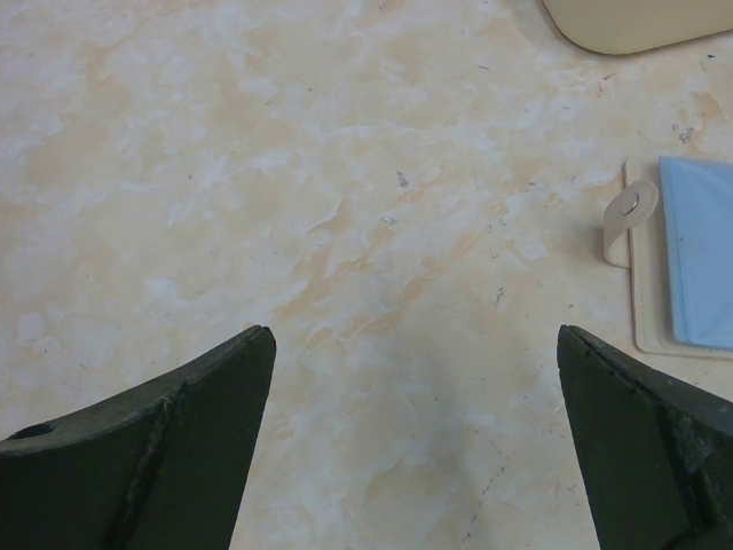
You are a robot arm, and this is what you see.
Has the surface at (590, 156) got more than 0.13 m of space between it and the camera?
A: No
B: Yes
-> B
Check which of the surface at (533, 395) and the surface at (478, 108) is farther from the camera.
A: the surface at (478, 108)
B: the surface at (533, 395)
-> A
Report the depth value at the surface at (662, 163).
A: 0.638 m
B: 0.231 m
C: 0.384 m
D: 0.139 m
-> B
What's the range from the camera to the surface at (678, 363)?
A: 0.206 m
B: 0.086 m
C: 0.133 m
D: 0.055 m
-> A
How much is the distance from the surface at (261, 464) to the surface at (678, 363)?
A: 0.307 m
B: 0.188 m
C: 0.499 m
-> B
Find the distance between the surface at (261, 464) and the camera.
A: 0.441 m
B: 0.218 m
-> B
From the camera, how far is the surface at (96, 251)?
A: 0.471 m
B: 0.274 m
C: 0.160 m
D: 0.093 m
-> B
